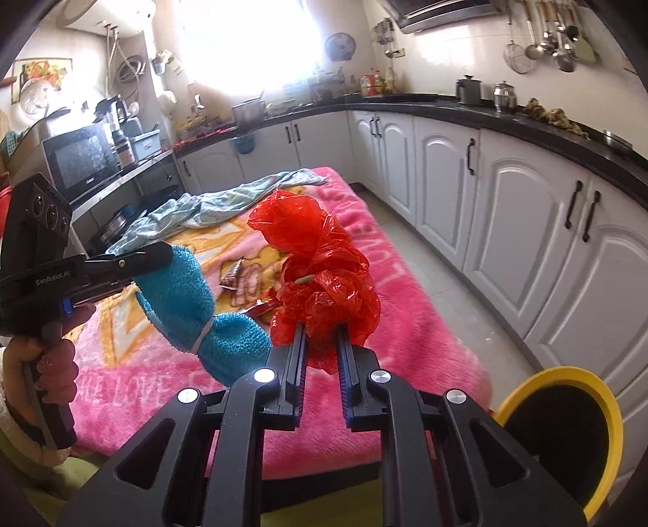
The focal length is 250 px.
Query: I want the depth gap: how far behind point (457, 240) is point (414, 241)? (Unit: mm) Reply in plain English.
Result: Seen from the camera, point (414, 241) lies further off than point (457, 240) by about 383 millimeters.
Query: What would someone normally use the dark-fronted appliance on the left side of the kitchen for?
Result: Heating or cooking food
Query: How far into the scene is the crumpled red plastic bag @ (320, 268), counting from the camera? (Unit: mm) Reply in plain English.
Result: The camera depth at the crumpled red plastic bag @ (320, 268) is 128 millimeters.
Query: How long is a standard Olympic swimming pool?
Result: An Olympic swimming pool is 50 metres long.
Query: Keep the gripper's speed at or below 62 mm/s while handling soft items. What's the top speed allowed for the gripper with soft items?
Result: 62 mm/s
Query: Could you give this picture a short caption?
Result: Robot grippers at work in a home kitchen
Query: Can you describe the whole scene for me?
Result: Black grippers reach over a surface covered with a bright pink patterned blanket, where a crumpled red plastic bag and a blue textured cloth are being handled. Around it is a kitchen with white cabinets, a dark countertop and utensils hanging on the wall. Bright light pours in from a window at the back.
